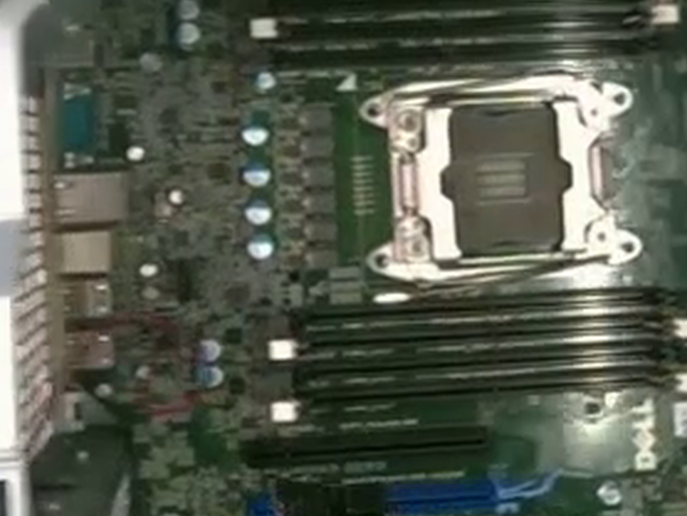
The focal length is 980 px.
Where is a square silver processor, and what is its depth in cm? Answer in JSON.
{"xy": [497, 183], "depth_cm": 36.2}
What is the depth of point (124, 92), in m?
0.36
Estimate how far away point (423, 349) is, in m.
0.36
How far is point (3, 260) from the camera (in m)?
0.21
